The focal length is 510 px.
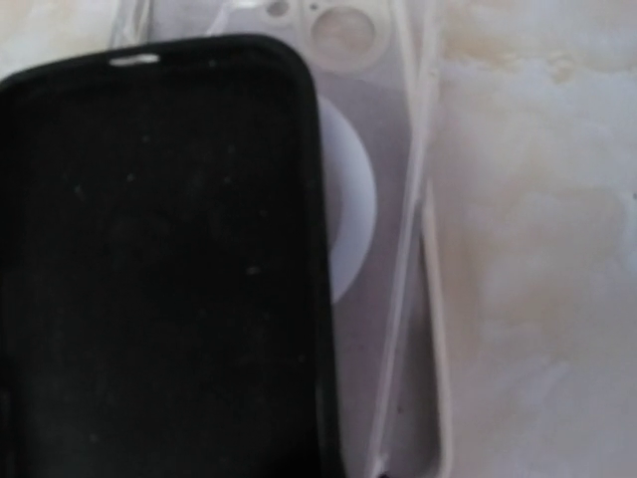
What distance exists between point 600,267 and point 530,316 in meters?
0.023

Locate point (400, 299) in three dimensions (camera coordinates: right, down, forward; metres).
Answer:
(0.021, 0.014, 0.119)

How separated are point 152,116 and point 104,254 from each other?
1.18 inches

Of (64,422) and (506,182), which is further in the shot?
(506,182)

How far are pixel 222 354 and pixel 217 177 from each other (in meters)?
0.034

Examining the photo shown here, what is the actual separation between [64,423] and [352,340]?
0.221ft

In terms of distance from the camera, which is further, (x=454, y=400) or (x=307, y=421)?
(x=454, y=400)

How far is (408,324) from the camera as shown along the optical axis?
4.65 inches

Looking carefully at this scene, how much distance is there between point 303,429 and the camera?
92 millimetres

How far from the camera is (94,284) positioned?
99mm

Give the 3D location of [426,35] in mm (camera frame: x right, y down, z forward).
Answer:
(29, -53, 124)

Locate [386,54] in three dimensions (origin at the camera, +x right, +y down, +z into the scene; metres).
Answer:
(0.019, -0.047, 0.124)

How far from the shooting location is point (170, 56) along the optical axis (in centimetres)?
9.7

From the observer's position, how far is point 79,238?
100mm

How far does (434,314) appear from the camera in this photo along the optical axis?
0.387 ft

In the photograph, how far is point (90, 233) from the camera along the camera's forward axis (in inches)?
3.94

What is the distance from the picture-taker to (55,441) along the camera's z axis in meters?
0.098

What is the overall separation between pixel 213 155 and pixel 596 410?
0.112 metres

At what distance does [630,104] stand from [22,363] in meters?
0.165

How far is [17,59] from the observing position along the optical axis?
13.6cm
